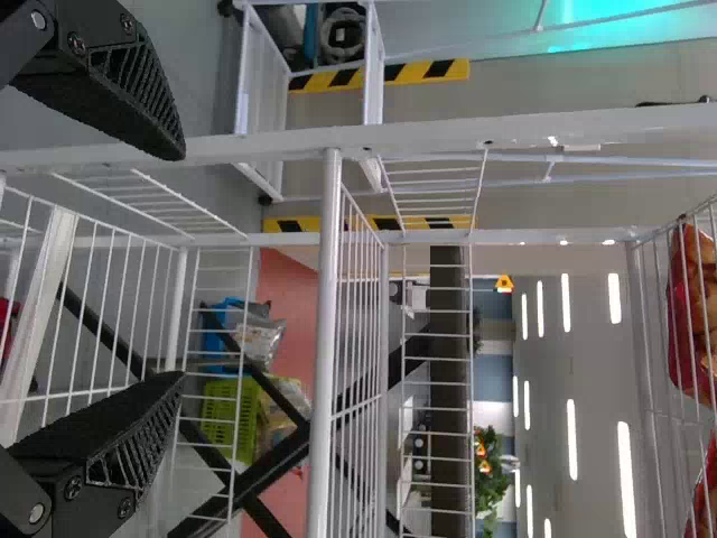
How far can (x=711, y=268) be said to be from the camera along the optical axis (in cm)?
38.7

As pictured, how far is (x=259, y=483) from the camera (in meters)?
0.591

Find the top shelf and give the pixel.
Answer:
(649, 337)

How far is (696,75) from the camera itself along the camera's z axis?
1609mm

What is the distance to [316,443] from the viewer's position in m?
0.296

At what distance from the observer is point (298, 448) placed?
613 mm
